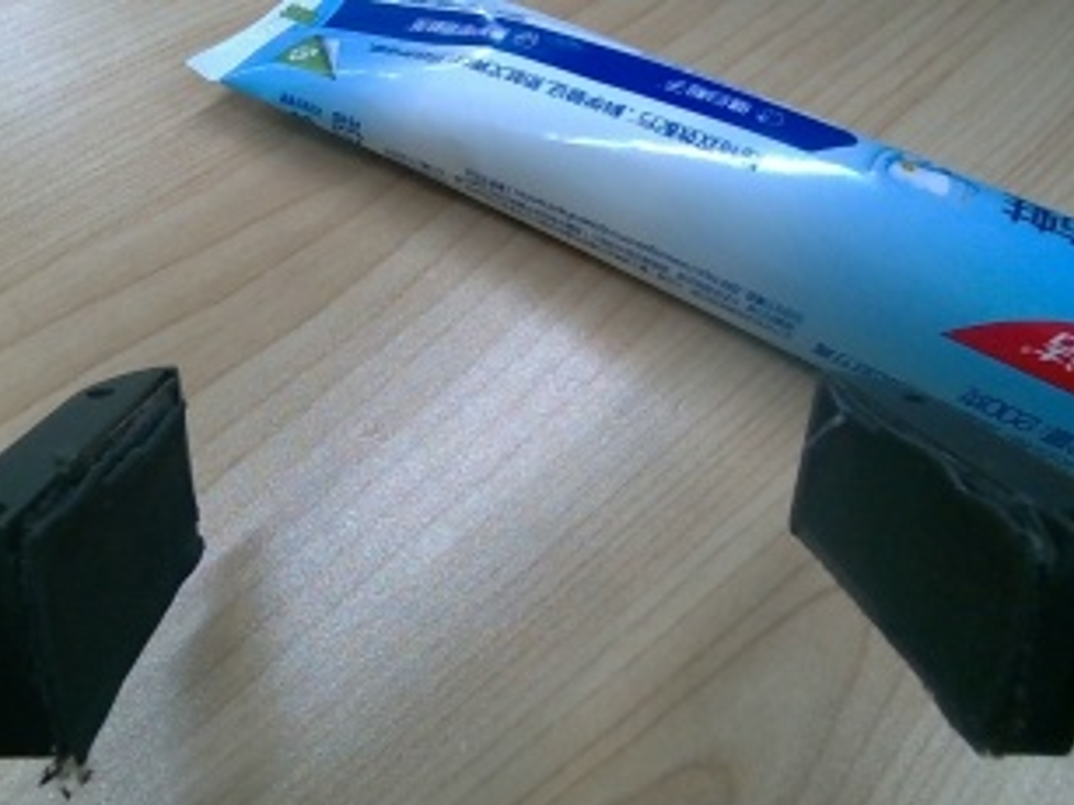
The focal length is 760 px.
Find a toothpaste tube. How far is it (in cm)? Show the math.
Location: (904, 271)
Edge pixels: (681, 295), (765, 102)
Apparent span = sqrt((765 - 681)**2 + (295 - 102)**2) = 210 px
Physical span ~ 3.4 cm
Depth = focal length * physical span / apparent span = 760 * 3.4 / 210 = 12.3 cm
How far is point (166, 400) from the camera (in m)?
0.090
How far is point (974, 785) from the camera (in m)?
0.112
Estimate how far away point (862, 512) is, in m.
0.086
